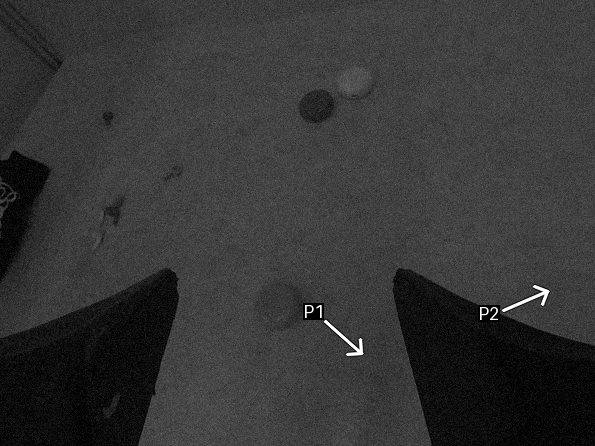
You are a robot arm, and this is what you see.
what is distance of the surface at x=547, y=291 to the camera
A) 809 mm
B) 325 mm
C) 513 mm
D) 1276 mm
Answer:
B
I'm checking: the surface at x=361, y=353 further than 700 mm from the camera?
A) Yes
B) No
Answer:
B
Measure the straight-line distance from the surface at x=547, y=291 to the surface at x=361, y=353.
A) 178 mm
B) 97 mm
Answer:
A
